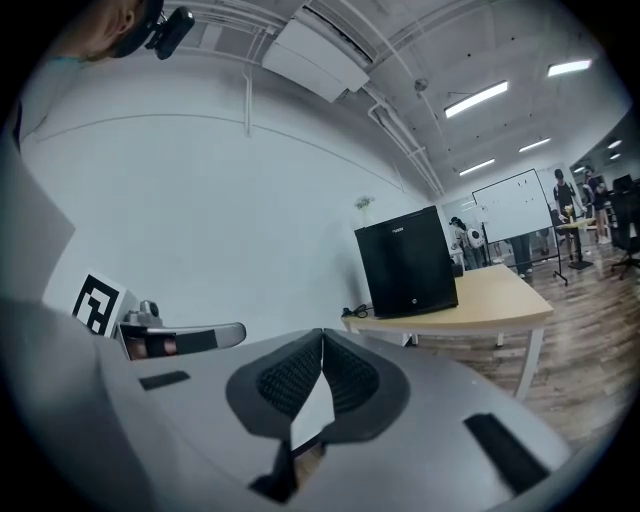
distant one of the point at <389, 210>, the point at <260, 230> ... the point at <389, 210>
the point at <448, 323> distance from lens ... 47.4 centimeters
the point at <312, 173> distance from viewpoint ... 108.0 centimeters
nearest to cam (the point at <229, 282>|the point at <293, 220>) ... the point at <229, 282>
depth of the point at <380, 128> ... 230.4 centimeters
